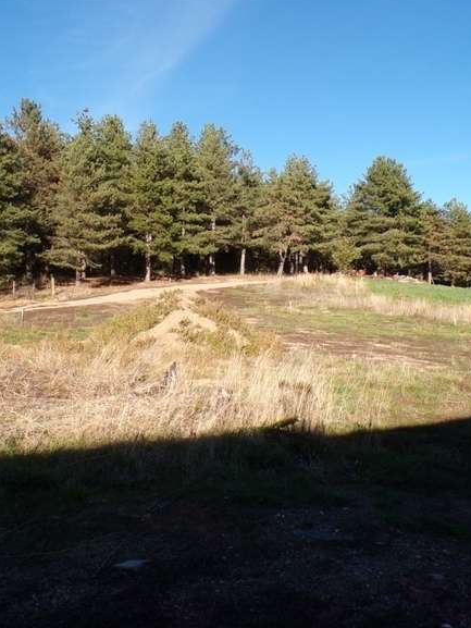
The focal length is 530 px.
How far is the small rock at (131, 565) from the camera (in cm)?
384.7
